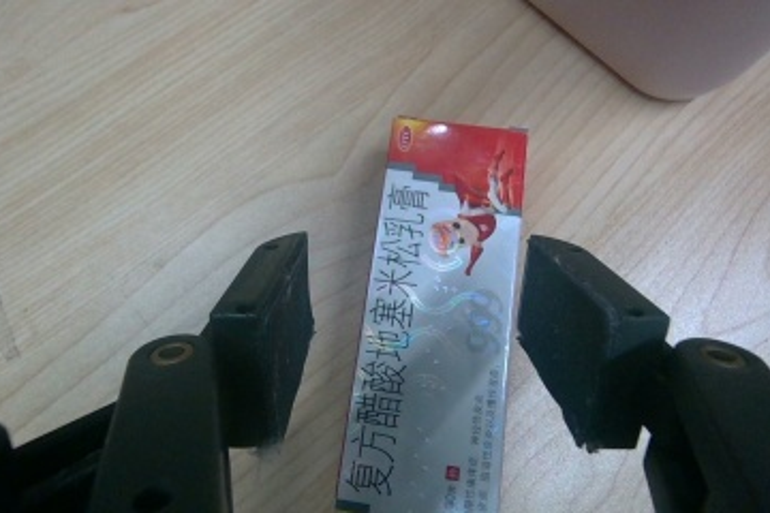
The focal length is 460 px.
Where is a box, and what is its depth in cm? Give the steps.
Position in the image: (422, 443)
Opposite edges: (364, 313), (509, 326)
Apparent size = √((509 − 364)² + (326 − 313)²) = 146 px
True size ≈ 3.7 cm
Depth = focal length × true size / apparent size = 460 × 3.7 / 146 = 11.7 cm
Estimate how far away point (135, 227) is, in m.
0.157
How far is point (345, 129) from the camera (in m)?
0.162
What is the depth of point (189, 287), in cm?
15.1
